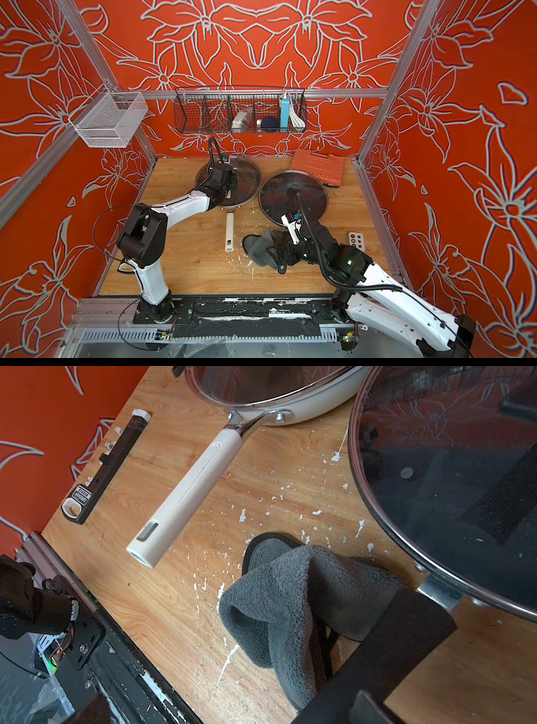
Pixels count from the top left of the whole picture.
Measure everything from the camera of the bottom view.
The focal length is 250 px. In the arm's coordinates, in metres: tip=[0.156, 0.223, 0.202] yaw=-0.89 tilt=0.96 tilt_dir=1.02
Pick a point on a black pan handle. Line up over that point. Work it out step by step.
Black pan handle: at (348, 685)
Spot straight below the gripper: (304, 694)
Error right in the picture ≈ 0.036 m
Error up in the picture ≈ 0.006 m
Picture right, in the arm's axes = (cos(yaw), sin(yaw)) = (cos(-0.89), sin(-0.89)) = (0.629, -0.777)
Picture up, in the arm's axes = (-sin(yaw), cos(yaw)) = (0.777, 0.629)
Move = error right · picture right + error up · picture up = 0.036 · (0.629, -0.777) + 0.006 · (0.777, 0.629) = (0.027, -0.024) m
New position = tip + move = (0.156, 0.223) + (0.027, -0.024) = (0.183, 0.199) m
Length of the move = √(0.027² + (-0.024)²) = 0.036 m
Lined up already (within 0.02 m)? 0.036 ≥ 0.02, so no
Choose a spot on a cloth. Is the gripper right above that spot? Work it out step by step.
Cloth: at (290, 600)
Spot straight below the gripper: (304, 694)
Error right in the picture ≈ 0.006 m (measured in the arm's xy plane; from this camera angle, the point appears left of the landing spot)
Error up in the picture ≈ 0.058 m
Picture right, in the arm's axes = (cos(yaw), sin(yaw)) = (cos(-0.89), sin(-0.89)) = (0.629, -0.777)
Picture up, in the arm's axes = (-sin(yaw), cos(yaw)) = (0.777, 0.629)
Move = error right · picture right + error up · picture up = 0.006 · (0.629, -0.777) + 0.058 · (0.777, 0.629) = (0.049, 0.032) m
New position = tip + move = (0.156, 0.223) + (0.049, 0.032) = (0.205, 0.255) m
Length of the move = √(0.049² + 0.032²) = 0.059 m
Lined up (within 0.02 m)? 0.059 ≥ 0.02, so no
